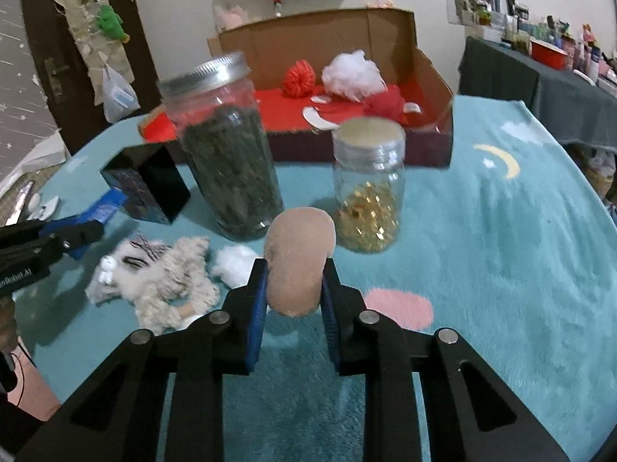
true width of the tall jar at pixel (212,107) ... 5.3 cm
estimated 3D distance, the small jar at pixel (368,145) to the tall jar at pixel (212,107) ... 8.4 cm
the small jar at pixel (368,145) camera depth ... 12.4 cm
